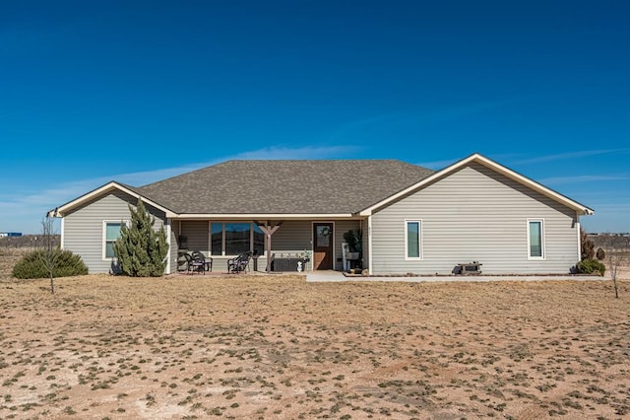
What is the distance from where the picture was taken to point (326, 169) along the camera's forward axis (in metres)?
26.0

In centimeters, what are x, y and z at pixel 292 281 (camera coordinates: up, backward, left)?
(-260, -1669, 81)

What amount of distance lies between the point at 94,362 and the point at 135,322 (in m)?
2.91

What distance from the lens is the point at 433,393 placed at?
5.66 meters

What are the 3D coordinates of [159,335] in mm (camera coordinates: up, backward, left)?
(-2359, -8617, 2914)

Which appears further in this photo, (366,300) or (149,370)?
(366,300)

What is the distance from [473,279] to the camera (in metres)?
16.9

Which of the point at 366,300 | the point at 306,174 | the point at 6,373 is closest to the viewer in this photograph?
the point at 6,373

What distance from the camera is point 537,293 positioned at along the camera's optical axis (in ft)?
45.6

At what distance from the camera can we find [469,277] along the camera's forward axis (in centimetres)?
1753

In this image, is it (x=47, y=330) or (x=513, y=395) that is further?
(x=47, y=330)

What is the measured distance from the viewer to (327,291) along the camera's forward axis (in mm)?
14281

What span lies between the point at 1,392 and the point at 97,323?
160 inches

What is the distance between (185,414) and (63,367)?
2799 mm

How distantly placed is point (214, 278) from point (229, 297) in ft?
16.4

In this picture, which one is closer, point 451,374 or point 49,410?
point 49,410

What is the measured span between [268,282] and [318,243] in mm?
5179

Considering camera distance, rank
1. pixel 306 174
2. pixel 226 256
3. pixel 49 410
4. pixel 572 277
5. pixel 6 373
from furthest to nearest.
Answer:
pixel 306 174, pixel 226 256, pixel 572 277, pixel 6 373, pixel 49 410

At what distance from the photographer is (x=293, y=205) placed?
2047 cm

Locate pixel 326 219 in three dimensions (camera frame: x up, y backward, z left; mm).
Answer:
(-420, -20594, -509)

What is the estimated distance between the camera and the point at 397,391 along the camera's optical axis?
5.75 metres

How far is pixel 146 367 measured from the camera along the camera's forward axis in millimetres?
6680

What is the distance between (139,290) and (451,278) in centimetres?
1107
